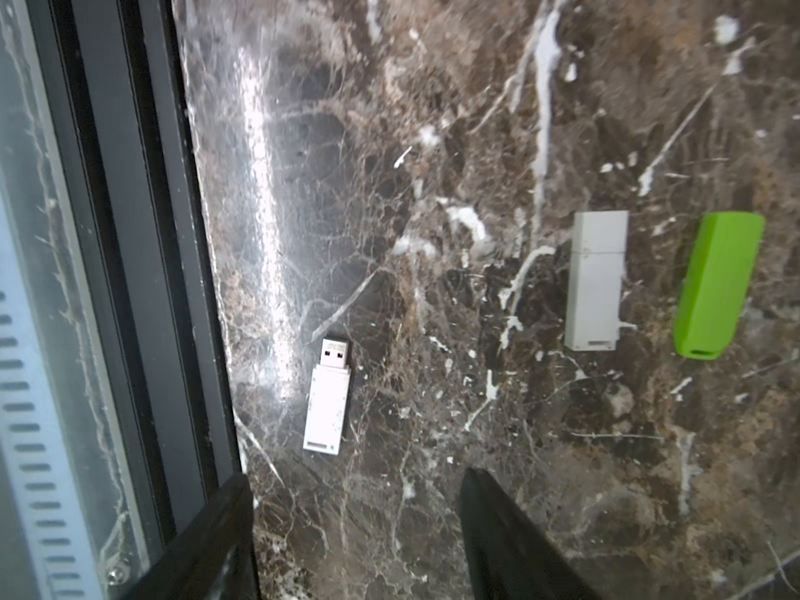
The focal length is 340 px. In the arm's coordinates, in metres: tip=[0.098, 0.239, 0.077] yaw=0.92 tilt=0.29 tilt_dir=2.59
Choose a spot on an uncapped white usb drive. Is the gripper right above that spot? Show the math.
Uncapped white usb drive: at (328, 397)
Spot straight below the gripper: (365, 381)
Offset right in the image ~ -0.018 m
Offset up in the image ~ -0.005 m
Image right, in the arm's axes = (cos(yaw), sin(yaw)) = (cos(0.92), sin(0.92)) = (0.606, 0.796)
Image up, in the arm's axes = (-sin(yaw), cos(yaw)) = (-0.796, 0.606)
Move = offset right * image right + offset up * image up = -0.018 * (0.606, 0.796) + (-0.005) * (-0.796, 0.606) = (-0.007, -0.017) m
New position = tip + move = (0.098, 0.239) + (-0.007, -0.017) = (0.091, 0.222) m
Distance to move = sqrt((-0.007)**2 + (-0.017)**2) = 0.018 m
Lined up (within 0.02 m)? 0.018 < 0.02, so yes
